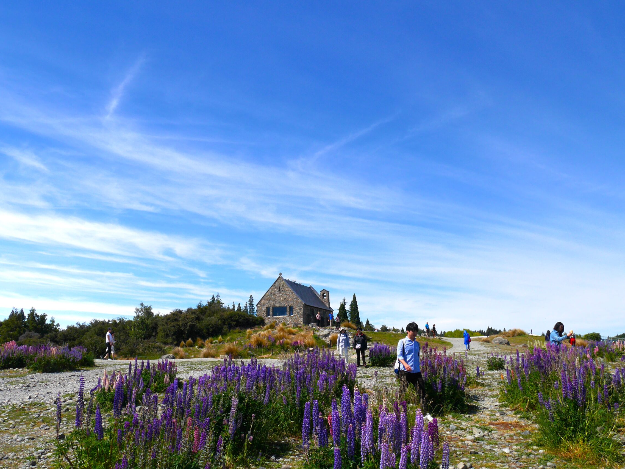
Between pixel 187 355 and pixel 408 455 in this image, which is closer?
pixel 408 455

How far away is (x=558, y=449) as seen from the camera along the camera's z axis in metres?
6.45

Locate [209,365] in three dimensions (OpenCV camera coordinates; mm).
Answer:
(-4251, 5420, 17273)

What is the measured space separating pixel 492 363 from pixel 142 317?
3324cm

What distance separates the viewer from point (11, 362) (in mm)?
17565

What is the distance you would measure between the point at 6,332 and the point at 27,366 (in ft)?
93.0

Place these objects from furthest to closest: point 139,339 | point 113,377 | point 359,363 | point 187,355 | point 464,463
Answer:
1. point 139,339
2. point 187,355
3. point 359,363
4. point 113,377
5. point 464,463

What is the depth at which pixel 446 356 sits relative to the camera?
35.5ft

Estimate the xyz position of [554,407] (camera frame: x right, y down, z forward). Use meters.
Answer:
(3.90, 2.80, 6.90)

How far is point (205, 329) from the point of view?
136 ft

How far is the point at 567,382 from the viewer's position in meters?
7.10

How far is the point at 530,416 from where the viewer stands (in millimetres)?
8091

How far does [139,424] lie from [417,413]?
11.4 feet

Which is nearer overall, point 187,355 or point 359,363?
point 359,363

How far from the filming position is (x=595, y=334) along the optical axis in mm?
33319

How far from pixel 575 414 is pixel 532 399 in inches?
70.8

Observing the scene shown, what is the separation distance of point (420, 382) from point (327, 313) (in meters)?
54.2

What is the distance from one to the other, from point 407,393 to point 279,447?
10.3 feet

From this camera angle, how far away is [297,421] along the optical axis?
7.20 meters

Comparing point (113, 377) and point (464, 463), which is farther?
point (113, 377)

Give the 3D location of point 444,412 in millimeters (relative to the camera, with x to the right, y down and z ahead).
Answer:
(2675, 3626, 8612)

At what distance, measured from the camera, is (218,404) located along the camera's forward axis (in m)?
6.49

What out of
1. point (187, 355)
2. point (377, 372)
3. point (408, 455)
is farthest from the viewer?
point (187, 355)
